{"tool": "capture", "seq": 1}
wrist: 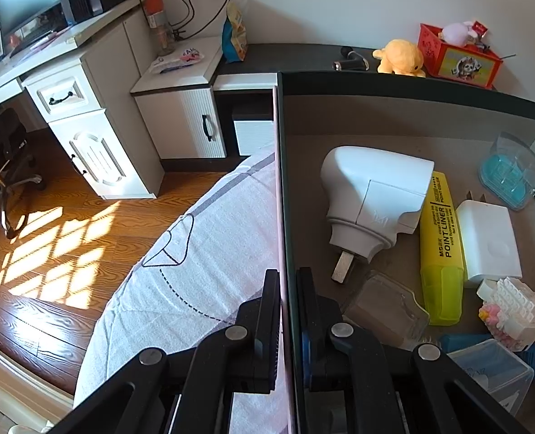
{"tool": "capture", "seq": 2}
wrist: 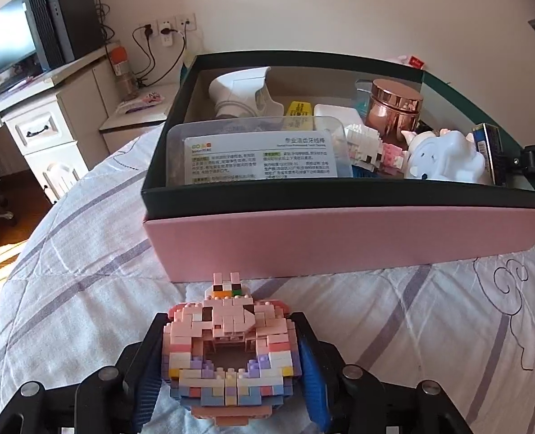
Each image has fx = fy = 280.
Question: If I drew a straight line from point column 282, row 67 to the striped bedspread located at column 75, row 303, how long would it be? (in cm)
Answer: 28.8 cm

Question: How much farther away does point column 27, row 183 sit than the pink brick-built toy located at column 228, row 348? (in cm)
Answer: 129.5 cm

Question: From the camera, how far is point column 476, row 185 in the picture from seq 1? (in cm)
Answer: 16.7 cm

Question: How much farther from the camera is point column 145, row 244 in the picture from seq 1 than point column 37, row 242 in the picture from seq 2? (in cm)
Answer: 84.8 cm

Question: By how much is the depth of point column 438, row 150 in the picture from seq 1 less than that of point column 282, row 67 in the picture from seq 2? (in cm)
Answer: 8.7 cm

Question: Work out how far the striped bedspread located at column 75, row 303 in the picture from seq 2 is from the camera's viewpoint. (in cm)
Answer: 11.5 cm

